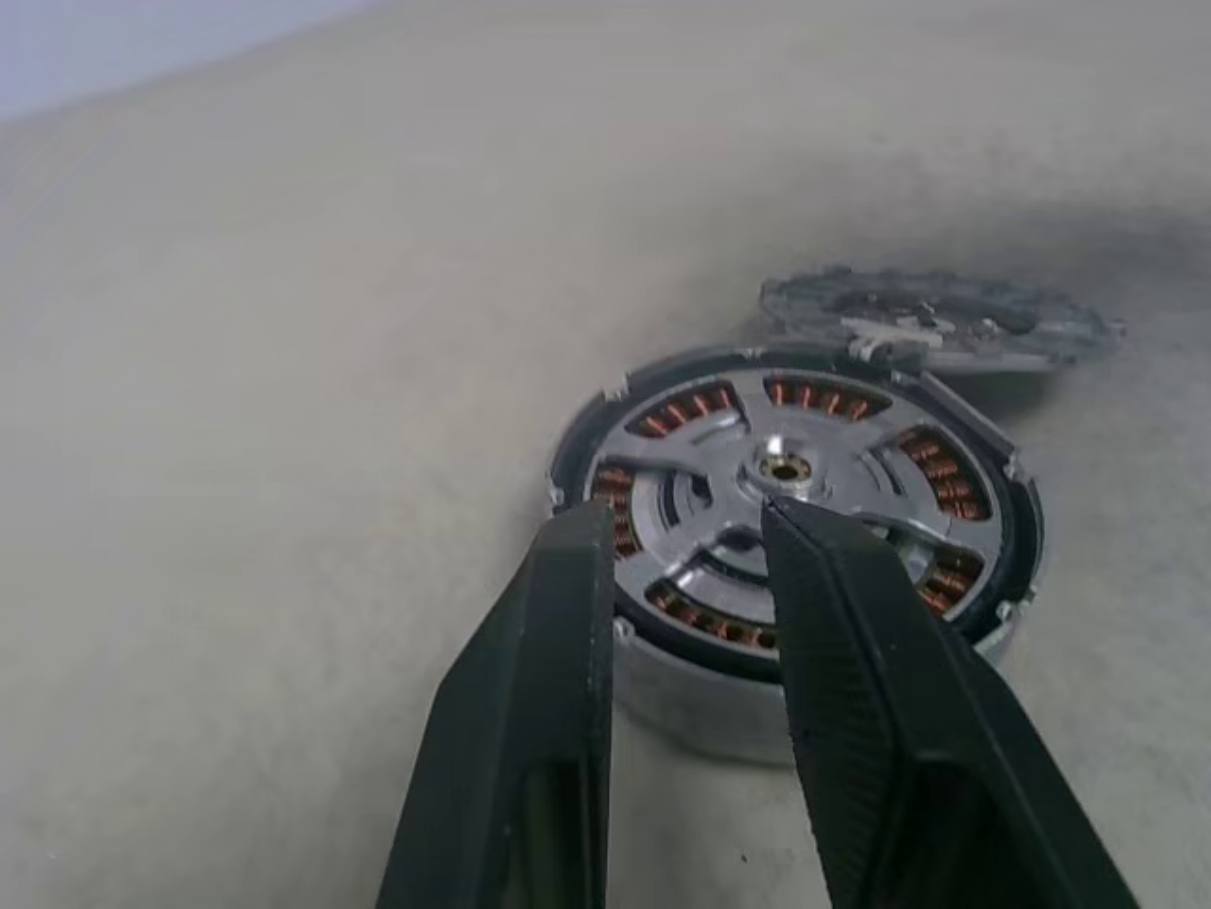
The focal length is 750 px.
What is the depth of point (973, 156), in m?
0.257
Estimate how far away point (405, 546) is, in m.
0.155
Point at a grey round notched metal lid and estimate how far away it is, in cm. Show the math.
Position in the image: (935, 320)
Opposite edges: (760, 295), (1112, 347)
Span in pixels = sqrt((1112 - 760)^2 + (347 - 295)^2) = 356 px
True span ≈ 7.7 cm
Depth = focal length * true span / span in pixels = 750 * 7.7 / 356 = 16.2 cm
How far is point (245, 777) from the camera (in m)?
0.121
